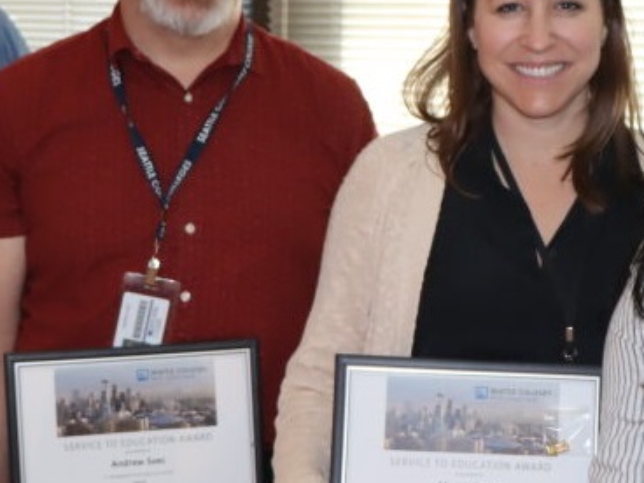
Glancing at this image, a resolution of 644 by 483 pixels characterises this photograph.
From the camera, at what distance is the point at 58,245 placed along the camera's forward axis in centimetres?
265

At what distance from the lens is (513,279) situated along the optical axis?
2.33 meters

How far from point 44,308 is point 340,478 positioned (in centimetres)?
66

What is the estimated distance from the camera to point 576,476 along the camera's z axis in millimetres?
2218

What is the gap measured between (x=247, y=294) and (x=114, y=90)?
409 mm

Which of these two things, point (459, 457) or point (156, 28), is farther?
point (156, 28)

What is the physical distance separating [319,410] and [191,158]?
0.49m

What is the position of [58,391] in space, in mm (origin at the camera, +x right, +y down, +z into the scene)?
(-402, 230, 2511)

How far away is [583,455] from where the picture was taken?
2216mm

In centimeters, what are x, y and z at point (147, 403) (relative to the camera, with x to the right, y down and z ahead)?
(-27, 25, 250)

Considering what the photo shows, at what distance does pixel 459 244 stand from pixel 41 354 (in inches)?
26.3

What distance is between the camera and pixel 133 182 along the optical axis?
8.64 feet

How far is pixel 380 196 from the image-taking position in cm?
243

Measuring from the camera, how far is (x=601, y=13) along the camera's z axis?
92.3 inches

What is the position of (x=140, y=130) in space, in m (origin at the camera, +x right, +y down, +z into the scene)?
(-0.30, -0.18, 2.67)

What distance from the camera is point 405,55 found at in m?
3.98

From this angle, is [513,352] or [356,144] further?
[356,144]

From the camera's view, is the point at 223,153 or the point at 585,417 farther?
the point at 223,153

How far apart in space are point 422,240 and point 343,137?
0.42m

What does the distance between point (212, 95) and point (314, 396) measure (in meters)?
0.57

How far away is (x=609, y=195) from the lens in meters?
2.36
